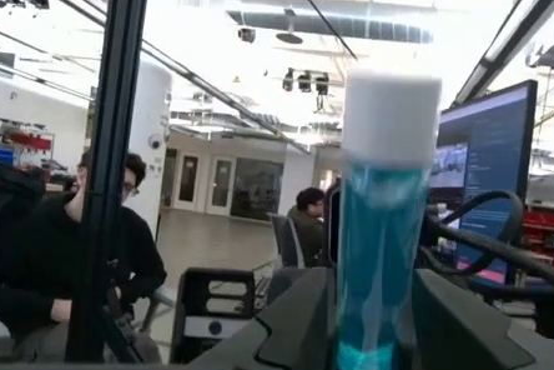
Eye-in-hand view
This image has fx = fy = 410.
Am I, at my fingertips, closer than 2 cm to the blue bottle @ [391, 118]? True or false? false
